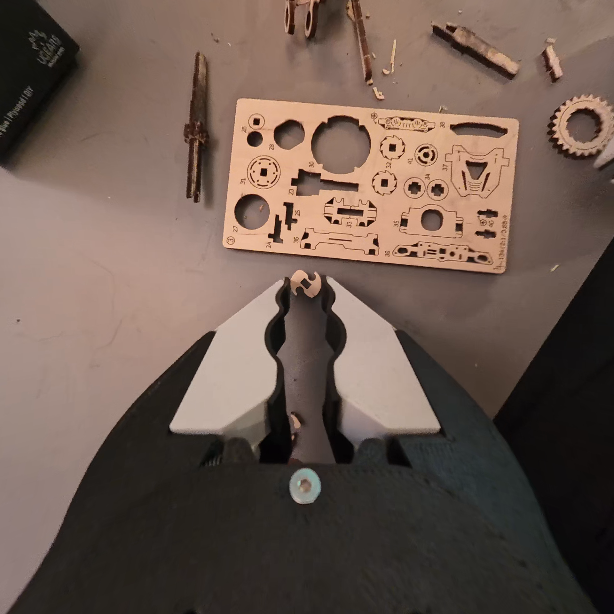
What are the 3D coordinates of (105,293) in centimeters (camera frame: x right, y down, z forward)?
(-13.0, -0.9, 16.6)

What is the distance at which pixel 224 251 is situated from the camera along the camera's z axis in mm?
162

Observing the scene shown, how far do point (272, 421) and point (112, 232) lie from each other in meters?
0.168

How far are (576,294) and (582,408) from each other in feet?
0.222

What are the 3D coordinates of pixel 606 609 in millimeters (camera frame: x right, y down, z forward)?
(162, 163, 139)

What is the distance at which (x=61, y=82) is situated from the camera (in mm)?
166

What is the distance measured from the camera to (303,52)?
0.159 m

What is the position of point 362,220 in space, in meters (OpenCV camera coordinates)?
(0.033, -0.052, 0.153)

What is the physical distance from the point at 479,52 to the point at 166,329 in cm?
25.0

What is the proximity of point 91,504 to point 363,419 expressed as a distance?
0.059 m

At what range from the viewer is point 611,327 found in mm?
152

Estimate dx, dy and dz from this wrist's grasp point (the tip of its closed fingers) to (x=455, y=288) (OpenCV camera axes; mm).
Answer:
(89, 4, 4)

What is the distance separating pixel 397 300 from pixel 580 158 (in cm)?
13.4

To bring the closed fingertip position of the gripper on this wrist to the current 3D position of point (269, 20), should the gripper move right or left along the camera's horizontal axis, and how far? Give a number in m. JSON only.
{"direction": "left", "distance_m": 0.023}

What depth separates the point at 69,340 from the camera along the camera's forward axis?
0.547ft

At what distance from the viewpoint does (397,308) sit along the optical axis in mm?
157

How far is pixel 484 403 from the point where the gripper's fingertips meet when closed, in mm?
129

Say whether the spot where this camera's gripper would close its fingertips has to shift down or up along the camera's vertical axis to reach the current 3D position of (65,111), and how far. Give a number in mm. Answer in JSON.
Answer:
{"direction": "up", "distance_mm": 111}

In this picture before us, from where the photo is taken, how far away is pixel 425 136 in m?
0.152

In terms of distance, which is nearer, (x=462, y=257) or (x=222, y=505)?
(x=222, y=505)

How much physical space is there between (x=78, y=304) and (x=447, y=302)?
9.17 inches

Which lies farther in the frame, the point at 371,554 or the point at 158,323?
the point at 158,323

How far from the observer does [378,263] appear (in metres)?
0.157

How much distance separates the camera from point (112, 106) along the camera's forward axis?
0.165 m
